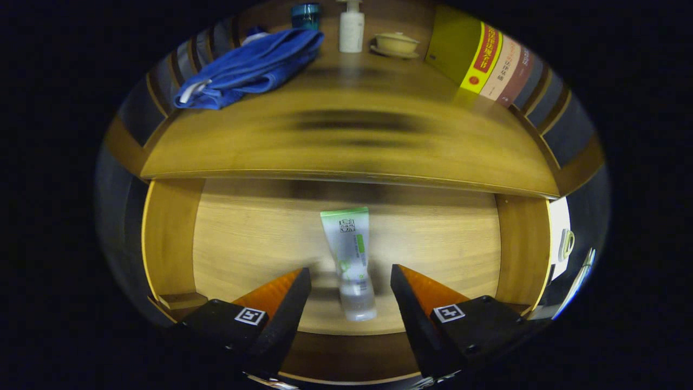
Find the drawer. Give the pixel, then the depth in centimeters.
(x=227, y=244), 19 cm
